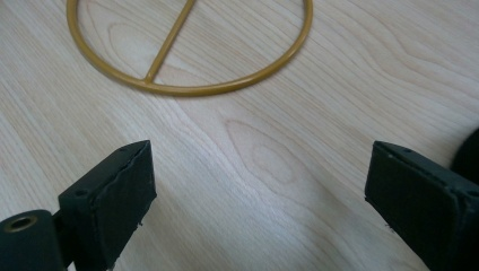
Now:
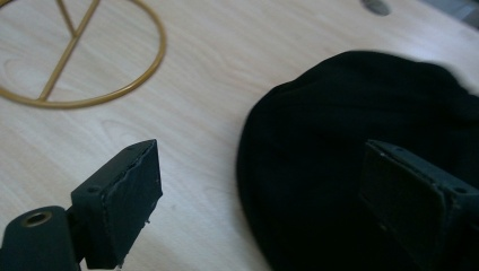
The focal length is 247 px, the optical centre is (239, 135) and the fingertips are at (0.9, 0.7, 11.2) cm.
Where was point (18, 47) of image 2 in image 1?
[126, 8]
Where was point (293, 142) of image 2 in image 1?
out of view
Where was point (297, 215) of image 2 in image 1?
out of view
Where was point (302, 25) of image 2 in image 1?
out of view
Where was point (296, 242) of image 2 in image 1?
out of view
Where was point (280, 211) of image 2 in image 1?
out of view
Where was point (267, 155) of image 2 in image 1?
out of view
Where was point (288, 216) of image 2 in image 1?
out of view
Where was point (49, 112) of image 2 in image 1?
[156, 99]
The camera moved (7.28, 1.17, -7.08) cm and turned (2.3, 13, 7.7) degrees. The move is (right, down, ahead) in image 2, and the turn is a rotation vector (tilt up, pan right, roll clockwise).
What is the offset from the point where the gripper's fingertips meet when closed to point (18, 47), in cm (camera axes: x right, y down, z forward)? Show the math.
Same point in image 1: (126, 8)
Lens distortion: small
With the camera's turn undone = (126, 8) rotated by (-2.3, -13, -7.7) degrees = (34, 24)
Parallax in y = 24 - 47 = -23 px
Pixels from centre = 24 - 135 = -111 px
Depth = (focal length × move down - pixels from centre × move ahead) / parallax = (247 × 1.17 - (-111) × (-7.08)) / (-23) = (288.99 - 785.88) / (-23) = -496.89 / (-23) = 21.6 cm
Right of the camera ≈ -19.5 cm
Down from the camera ≈ -7.7 cm
Offset = (right, down, depth) - fingertips = (-19.5, -7.7, 21.6) - (0.9, 0.7, 11.2) = (-20.4, -8.4, 10.4) cm
Is that point where the fingertips would close? no
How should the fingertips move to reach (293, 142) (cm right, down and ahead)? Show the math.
Same point in image 1: out of view, so can't triangulate
Depth ≈ 16.1 cm
Right of the camera = (x - centre x) × depth / focal length = (293 - 239) × 16.1 / 247 = 3.5 cm
Down from the camera = (y - centre y) × depth / focal length = (142 - 135) × 16.1 / 247 = 0.5 cm
Offset = (right, down, depth) - fingertips = (3.5, 0.5, 16.1) - (0.9, 0.7, 11.2) = (2.6, -0.2, 4.9) cm
Is that point where the fingertips would close? no
